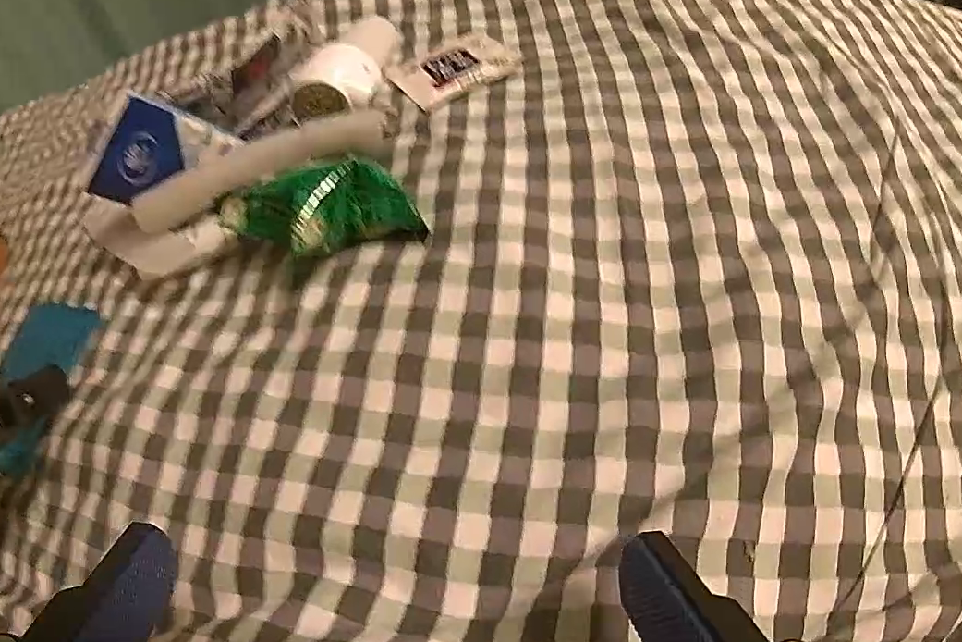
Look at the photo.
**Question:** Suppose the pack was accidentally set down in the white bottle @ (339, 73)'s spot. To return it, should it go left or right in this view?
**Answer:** left

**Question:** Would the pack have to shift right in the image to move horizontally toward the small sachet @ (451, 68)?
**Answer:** yes

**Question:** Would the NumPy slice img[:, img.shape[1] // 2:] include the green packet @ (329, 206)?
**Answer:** no

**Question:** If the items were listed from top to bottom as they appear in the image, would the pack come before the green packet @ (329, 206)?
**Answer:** no

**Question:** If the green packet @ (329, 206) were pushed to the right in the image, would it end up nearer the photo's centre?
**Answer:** yes

